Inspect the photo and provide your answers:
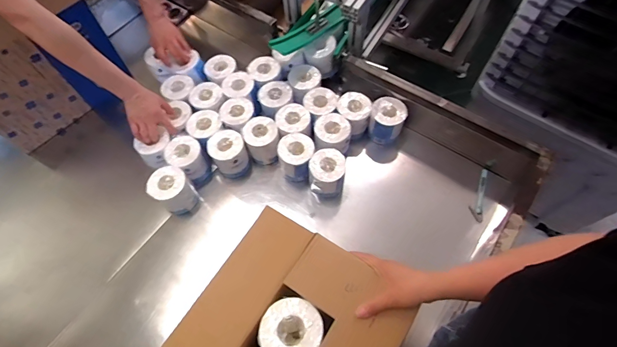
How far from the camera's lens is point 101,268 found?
104.7 centimetres

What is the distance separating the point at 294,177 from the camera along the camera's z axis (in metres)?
1.032

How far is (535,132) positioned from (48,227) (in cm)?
163.4

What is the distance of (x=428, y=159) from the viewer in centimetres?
113.8

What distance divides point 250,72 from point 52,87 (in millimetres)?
582

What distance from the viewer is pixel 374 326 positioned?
53.6 cm

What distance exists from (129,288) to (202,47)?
101.8 cm

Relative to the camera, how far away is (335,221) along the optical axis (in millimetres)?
1019

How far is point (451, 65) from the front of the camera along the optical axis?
2.341m

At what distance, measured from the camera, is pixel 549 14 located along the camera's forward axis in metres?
1.005

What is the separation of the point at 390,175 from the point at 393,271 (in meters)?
0.524

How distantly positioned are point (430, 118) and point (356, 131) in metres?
0.215

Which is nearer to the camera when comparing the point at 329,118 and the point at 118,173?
the point at 329,118

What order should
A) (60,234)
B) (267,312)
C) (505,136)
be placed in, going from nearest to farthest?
(267,312), (505,136), (60,234)

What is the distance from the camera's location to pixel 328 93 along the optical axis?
3.424 ft

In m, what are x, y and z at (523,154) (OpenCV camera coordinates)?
(0.560, -0.051, 0.917)

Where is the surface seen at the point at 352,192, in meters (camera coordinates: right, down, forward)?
(0.130, 0.057, 1.029)

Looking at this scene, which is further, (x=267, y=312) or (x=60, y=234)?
(x=60, y=234)

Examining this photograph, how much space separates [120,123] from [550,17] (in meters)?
1.410

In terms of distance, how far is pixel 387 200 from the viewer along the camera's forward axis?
104.2 cm

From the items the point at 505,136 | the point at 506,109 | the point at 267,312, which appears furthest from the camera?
the point at 506,109

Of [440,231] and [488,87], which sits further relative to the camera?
[488,87]

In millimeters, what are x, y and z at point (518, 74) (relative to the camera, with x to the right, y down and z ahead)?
(706, -333, 1184)
